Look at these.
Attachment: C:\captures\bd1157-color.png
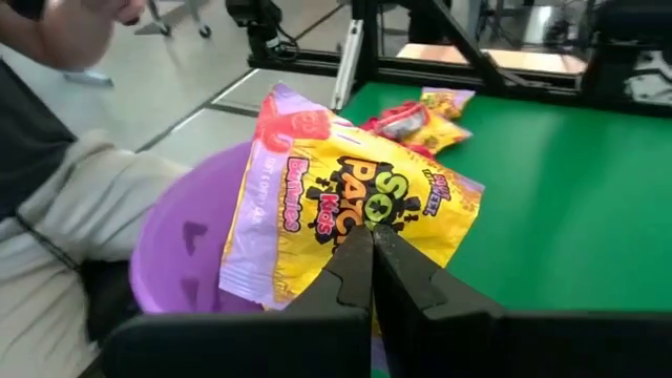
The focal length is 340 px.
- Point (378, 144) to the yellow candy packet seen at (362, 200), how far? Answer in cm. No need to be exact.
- 2 cm
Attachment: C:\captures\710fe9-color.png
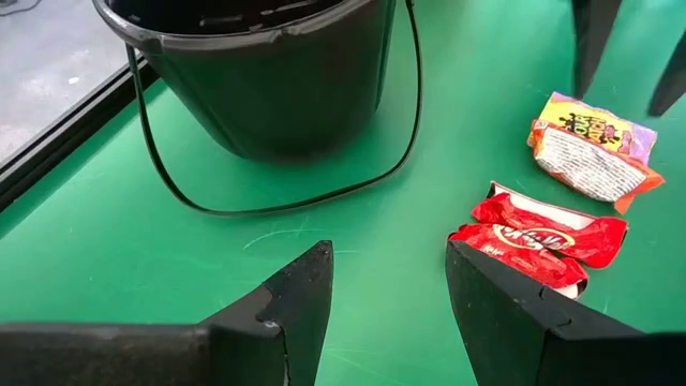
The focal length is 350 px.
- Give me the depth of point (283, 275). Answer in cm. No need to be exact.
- 8 cm, roughly.
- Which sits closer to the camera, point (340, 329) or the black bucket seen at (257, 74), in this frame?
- The black bucket seen at (257, 74) is closest.
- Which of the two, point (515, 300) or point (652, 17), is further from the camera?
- Point (652, 17) lies farther out.
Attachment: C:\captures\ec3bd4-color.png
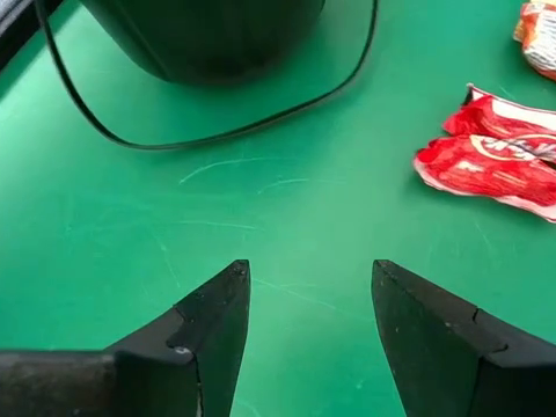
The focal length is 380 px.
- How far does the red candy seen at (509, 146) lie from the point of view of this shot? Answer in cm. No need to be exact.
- The red candy seen at (509, 146) sits about 20 cm away.
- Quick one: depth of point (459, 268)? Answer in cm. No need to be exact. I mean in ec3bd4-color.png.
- Roughly 20 cm.
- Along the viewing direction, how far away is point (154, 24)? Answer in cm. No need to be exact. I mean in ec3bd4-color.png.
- Close to 19 cm.
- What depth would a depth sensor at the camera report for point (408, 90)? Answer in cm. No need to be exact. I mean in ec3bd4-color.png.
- Estimated at 24 cm.
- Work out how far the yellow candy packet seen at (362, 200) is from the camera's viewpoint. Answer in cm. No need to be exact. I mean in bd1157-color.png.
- Its depth is about 11 cm.
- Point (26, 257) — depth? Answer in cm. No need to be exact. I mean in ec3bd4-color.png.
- The camera is 23 cm from point (26, 257).
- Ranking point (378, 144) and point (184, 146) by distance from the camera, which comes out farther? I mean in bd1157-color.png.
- The farther one is point (184, 146).
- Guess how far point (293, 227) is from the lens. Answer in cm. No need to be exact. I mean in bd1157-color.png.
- 11 cm.
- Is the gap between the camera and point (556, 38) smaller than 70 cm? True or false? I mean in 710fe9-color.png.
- True
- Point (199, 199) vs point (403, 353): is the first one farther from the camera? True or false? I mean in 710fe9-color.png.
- True
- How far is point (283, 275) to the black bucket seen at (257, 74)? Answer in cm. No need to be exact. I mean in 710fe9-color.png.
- I'd say 12 cm.
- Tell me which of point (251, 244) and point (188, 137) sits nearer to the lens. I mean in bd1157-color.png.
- Point (251, 244).
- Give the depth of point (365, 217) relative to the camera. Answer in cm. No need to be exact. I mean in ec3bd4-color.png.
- Its depth is about 21 cm.
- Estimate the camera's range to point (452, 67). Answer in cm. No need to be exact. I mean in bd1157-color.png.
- Depth: 57 cm.
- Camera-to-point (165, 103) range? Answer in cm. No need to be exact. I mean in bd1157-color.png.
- Roughly 232 cm.
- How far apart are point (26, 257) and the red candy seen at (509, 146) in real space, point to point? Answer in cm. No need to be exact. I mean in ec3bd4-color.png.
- Approximately 29 cm.
